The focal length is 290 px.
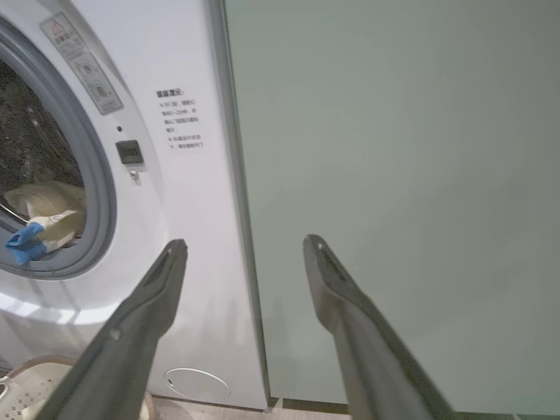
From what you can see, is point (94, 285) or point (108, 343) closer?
point (108, 343)

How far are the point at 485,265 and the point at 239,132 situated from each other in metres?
0.258

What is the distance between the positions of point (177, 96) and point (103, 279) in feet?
0.923

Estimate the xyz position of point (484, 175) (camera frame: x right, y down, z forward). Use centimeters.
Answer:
(15.9, -2.7, 23.8)

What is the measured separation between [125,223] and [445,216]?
0.318m

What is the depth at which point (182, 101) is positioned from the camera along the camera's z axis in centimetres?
21.3

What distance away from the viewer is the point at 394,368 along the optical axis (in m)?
0.063

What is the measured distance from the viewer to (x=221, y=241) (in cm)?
28.5

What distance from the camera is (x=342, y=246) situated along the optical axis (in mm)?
280

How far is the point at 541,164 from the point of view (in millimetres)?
233

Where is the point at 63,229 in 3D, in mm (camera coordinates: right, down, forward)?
(-332, 30, 399)

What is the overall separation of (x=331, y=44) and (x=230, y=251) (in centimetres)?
20.2

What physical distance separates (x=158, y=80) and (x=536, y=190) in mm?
309

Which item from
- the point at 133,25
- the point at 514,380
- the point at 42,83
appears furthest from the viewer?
the point at 514,380

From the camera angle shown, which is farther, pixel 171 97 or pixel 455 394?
pixel 455 394

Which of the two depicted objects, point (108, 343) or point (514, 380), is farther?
point (514, 380)

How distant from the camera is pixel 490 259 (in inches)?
11.10

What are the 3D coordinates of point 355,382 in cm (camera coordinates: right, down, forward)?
(1.7, 4.0, 6.8)

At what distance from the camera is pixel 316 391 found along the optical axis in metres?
0.426

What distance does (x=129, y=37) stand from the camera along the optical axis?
190 mm

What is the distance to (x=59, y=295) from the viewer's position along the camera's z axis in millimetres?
384

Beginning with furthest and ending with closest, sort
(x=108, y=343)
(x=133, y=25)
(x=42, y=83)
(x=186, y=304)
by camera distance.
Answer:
(x=186, y=304), (x=42, y=83), (x=133, y=25), (x=108, y=343)

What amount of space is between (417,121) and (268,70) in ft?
0.373
